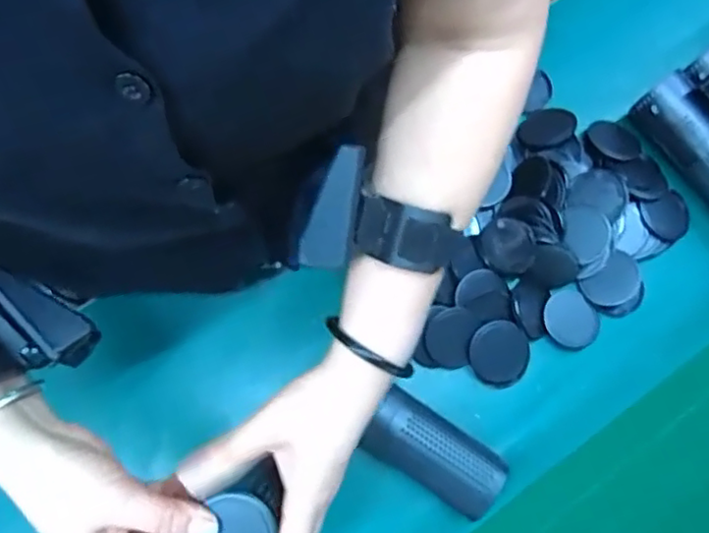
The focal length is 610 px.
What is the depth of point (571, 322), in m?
0.527
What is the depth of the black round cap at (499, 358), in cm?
51.9
